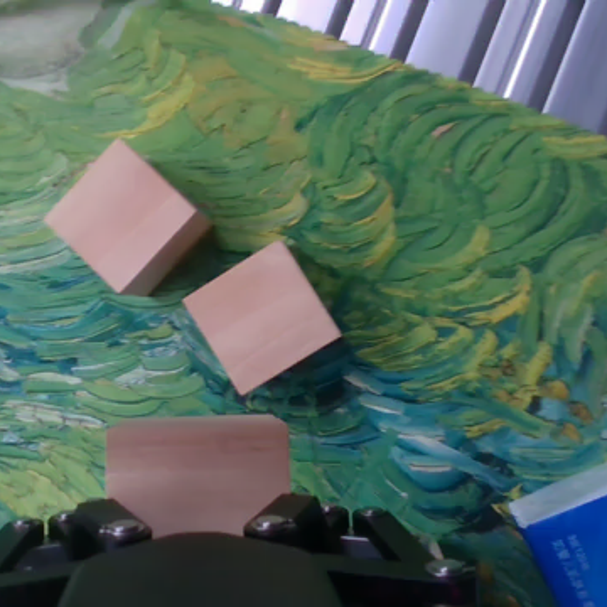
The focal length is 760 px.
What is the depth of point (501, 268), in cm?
42.4
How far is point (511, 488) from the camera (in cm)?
41.9
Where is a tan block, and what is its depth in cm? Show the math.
Position in the image: (125, 220)
Opposite edges: (88, 262), (166, 180)
Size in the image = sqrt((166 - 88)**2 + (262 - 180)**2) = 113 px
True size ~ 5.9 cm
Depth = focal length * true size / size in the image = 760 * 5.9 / 113 = 39.7 cm
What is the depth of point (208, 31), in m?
0.45
